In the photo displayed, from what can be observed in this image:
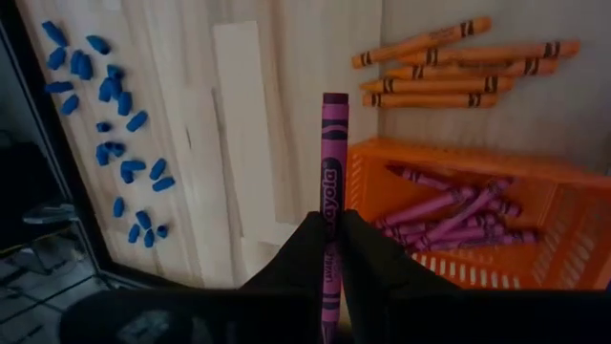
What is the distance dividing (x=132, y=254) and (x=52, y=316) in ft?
10.702

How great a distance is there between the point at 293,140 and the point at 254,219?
0.317 feet

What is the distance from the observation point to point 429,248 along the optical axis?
0.234m

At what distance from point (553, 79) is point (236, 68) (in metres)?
0.216

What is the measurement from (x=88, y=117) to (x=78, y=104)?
0.055 feet

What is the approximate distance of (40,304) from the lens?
8.894 ft

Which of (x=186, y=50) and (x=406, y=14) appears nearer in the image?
(x=406, y=14)

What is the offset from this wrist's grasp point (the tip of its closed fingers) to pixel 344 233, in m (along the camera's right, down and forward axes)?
(0.001, -0.002, -0.017)

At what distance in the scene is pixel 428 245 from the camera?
0.761ft

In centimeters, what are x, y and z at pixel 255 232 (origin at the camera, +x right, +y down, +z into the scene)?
(-5.3, 5.8, 31.3)

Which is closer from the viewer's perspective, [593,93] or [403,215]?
[593,93]

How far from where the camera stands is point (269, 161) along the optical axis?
0.899 ft

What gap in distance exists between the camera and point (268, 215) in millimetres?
298

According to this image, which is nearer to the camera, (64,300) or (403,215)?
(403,215)

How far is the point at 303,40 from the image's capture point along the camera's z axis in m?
0.222

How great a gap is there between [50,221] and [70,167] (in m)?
0.077

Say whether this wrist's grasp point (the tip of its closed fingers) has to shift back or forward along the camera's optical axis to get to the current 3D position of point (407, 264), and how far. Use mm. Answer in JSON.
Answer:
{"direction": "back", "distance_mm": 41}

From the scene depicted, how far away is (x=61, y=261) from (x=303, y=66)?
2881 millimetres

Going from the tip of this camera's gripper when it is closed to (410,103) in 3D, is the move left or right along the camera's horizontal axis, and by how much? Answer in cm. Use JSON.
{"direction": "right", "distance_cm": 5.8}

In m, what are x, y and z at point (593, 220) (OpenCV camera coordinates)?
(0.154, 0.024, 0.165)

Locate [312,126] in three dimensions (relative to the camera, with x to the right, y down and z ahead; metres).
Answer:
(0.004, -0.038, 0.245)

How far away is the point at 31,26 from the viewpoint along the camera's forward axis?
1.068 feet

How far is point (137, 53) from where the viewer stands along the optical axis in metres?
0.285

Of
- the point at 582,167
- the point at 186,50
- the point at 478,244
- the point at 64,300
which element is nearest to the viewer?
the point at 582,167

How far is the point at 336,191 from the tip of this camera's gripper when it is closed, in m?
0.018

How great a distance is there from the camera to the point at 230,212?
31.6 cm

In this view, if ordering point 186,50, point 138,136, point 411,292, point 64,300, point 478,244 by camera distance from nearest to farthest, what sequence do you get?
point 411,292, point 478,244, point 186,50, point 138,136, point 64,300
